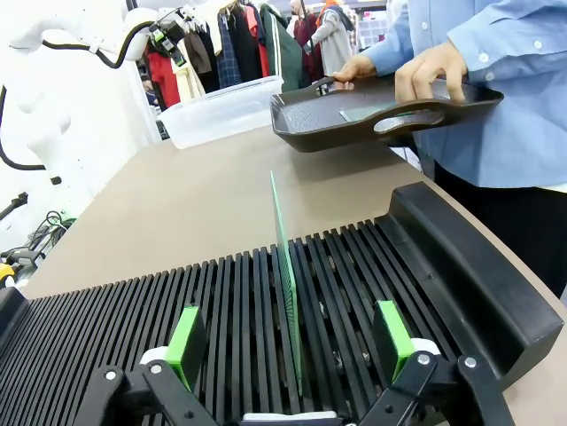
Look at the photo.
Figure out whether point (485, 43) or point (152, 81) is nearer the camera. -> point (485, 43)
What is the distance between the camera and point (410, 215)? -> roughly 243 millimeters
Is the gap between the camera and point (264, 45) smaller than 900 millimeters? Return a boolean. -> false
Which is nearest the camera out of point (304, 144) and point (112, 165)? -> point (304, 144)
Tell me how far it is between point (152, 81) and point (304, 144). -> roughly 1940 millimeters
